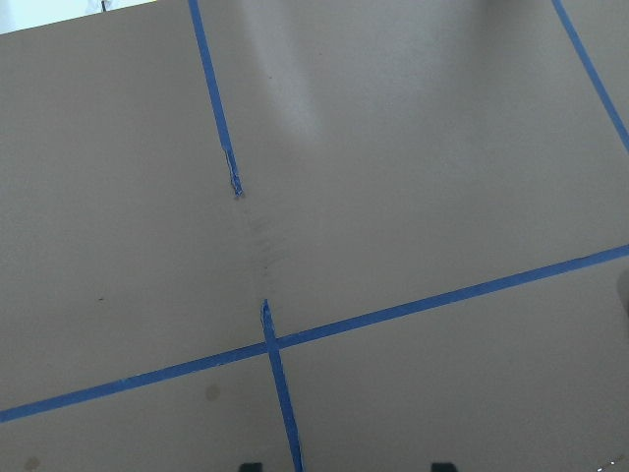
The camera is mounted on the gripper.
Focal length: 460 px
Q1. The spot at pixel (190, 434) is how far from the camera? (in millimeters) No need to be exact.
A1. 392 millimeters

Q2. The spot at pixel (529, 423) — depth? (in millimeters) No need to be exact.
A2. 394 millimeters

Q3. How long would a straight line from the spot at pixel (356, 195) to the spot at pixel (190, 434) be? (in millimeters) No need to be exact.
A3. 264 millimeters

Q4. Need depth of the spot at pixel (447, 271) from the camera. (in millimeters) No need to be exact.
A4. 431 millimeters

